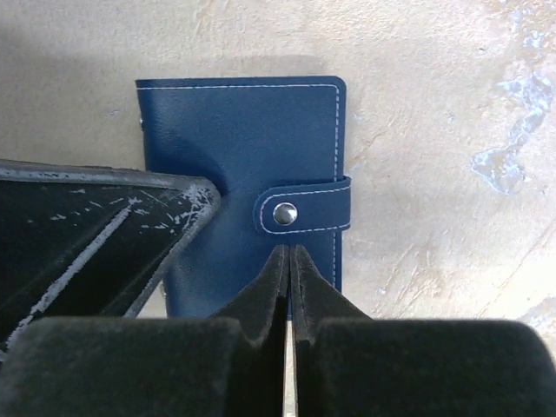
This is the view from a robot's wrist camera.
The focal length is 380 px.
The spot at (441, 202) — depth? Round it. That's 19 centimeters.
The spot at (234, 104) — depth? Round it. That's 14 centimeters.
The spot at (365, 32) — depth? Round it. That's 16 centimeters.
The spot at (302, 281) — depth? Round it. That's 10 centimeters.
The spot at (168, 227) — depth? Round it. That's 13 centimeters.
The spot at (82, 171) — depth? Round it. That's 10 centimeters.
